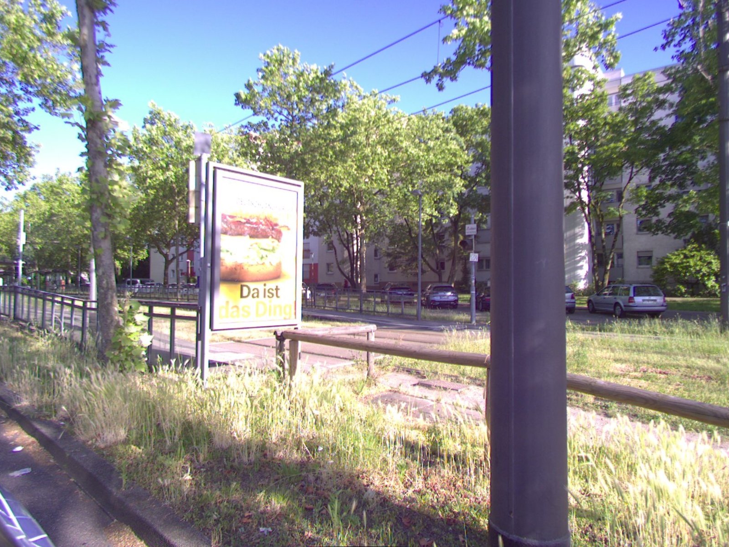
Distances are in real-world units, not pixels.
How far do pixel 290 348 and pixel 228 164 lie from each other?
5.07 m

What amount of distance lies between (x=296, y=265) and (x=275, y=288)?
0.48 meters

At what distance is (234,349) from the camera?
31.0 ft

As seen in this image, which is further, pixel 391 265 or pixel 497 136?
pixel 391 265

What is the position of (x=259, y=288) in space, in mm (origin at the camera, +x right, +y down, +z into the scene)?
(-1343, 183, 5757)

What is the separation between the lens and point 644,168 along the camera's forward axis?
106ft

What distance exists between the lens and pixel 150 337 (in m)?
5.48

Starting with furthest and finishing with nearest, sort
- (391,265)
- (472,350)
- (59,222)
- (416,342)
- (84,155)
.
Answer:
(59,222) → (391,265) → (416,342) → (472,350) → (84,155)

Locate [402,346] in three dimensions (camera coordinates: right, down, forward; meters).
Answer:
(0.82, 1.54, 9.95)

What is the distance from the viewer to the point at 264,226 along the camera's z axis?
19.2 ft

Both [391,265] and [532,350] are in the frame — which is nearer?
[532,350]

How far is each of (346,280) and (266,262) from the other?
37997mm

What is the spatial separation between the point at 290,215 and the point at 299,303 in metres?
1.17

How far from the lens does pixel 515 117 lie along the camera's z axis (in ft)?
6.45

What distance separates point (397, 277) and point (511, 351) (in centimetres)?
4367

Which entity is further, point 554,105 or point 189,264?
point 189,264

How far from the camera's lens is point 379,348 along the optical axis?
381 inches

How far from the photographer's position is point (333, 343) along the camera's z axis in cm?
1052

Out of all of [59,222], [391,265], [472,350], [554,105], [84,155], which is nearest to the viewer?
[554,105]

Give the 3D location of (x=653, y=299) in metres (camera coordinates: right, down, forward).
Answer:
(12.03, 1.05, 19.05)

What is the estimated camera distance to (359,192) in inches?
1215

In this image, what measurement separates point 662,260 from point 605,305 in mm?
17613

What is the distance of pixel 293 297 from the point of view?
6.16 meters
